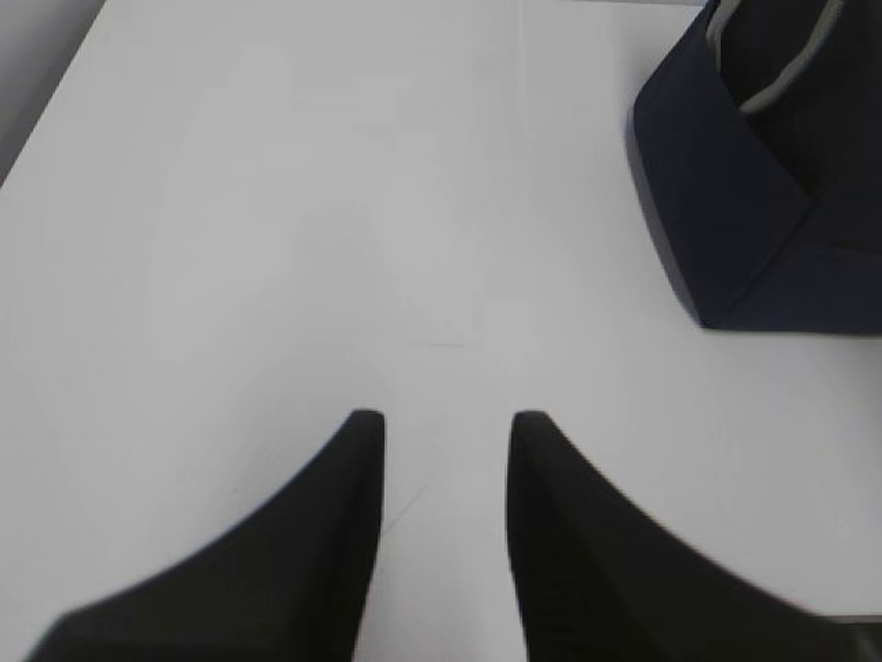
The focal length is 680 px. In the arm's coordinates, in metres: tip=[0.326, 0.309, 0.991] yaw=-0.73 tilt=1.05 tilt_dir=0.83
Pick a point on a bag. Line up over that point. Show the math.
Bag: at (750, 207)
Going straight down, the gripper lands: below the image
Gap right in the image ≈ 0.174 m
Gap up in the image ≈ 0.240 m
Image right, in the arm's axes = (cos(yaw), sin(yaw)) = (cos(-0.73), sin(-0.73)) = (0.745, -0.667)
Image up, in the arm's axes = (-sin(yaw), cos(yaw)) = (0.667, 0.745)
Move = gap right × image right + gap up × image up = 0.174 × (0.745, -0.667) + 0.240 × (0.667, 0.745) = (0.290, 0.063) m
Target = tip + move = (0.326, 0.309) + (0.290, 0.063) = (0.616, 0.372) m
Length of the move = √(0.290² + 0.063²) = 0.297 m
Lined up already (within 0.02 m)? 0.297 ≥ 0.02, so no
